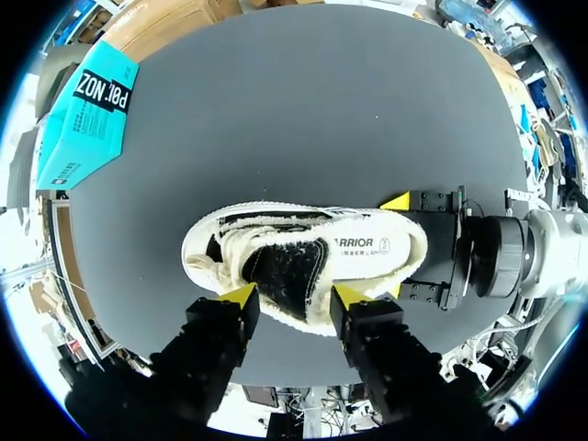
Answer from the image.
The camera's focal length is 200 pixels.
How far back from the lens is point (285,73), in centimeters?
Maybe 20.8 centimeters.
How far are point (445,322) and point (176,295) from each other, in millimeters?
~434 millimeters
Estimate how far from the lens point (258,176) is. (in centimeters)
I'd say 21.9 centimeters.
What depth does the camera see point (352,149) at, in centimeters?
Roughly 20.9 centimeters.
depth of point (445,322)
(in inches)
Its depth is about 8.4 inches.
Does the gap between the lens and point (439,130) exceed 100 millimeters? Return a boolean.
true
